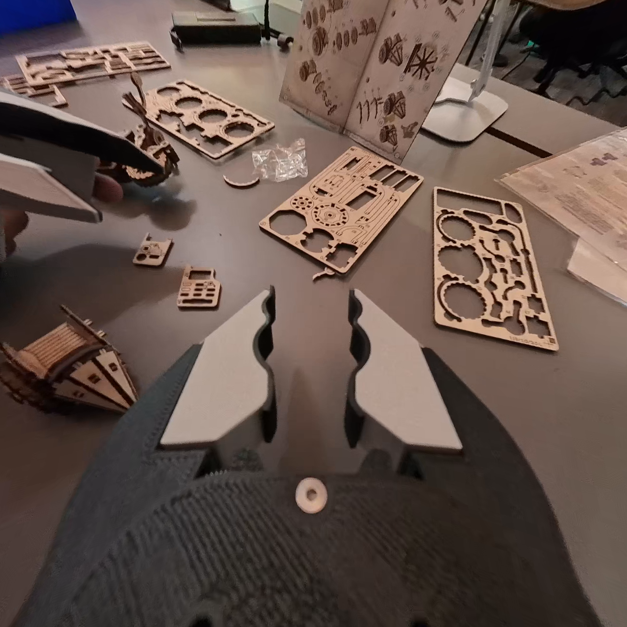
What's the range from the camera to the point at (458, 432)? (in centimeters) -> 6.5 cm
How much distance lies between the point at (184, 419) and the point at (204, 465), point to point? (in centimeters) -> 1.4 cm
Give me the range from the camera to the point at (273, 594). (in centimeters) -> 3.9 cm
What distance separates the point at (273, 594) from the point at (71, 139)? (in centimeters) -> 23.3 cm
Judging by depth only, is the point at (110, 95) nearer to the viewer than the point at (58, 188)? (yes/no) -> no
